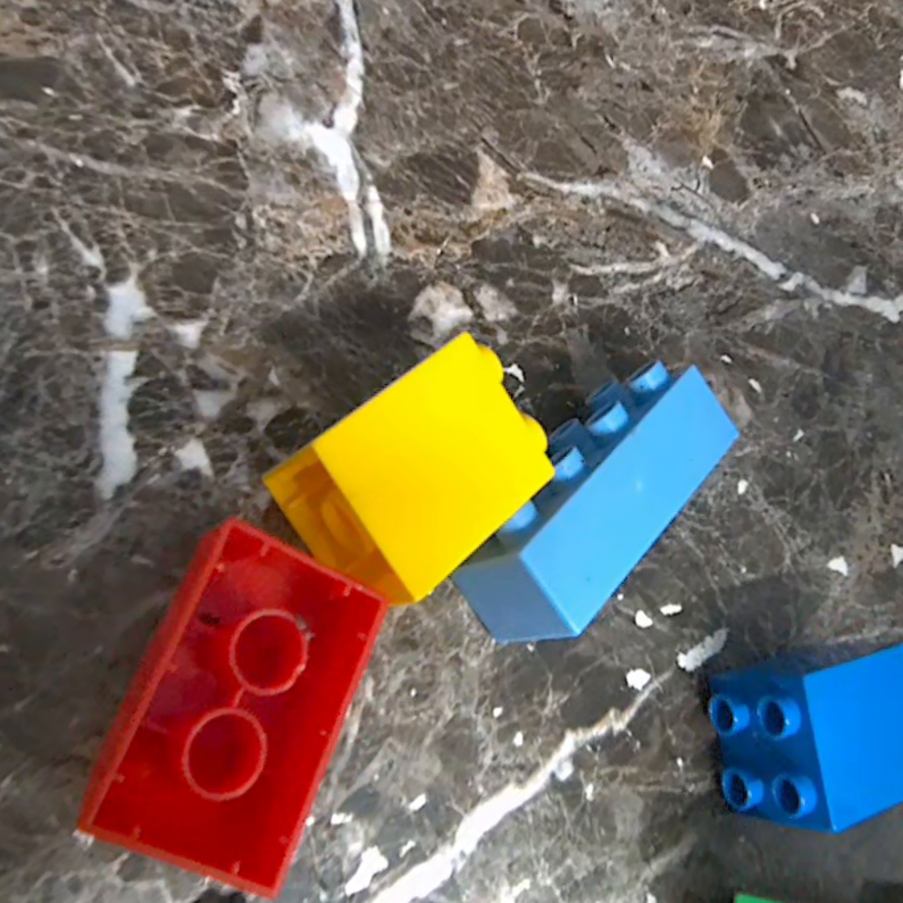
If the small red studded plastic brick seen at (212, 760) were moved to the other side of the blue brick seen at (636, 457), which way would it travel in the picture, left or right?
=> Right
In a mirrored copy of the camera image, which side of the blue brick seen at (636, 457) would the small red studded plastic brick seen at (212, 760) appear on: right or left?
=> Right
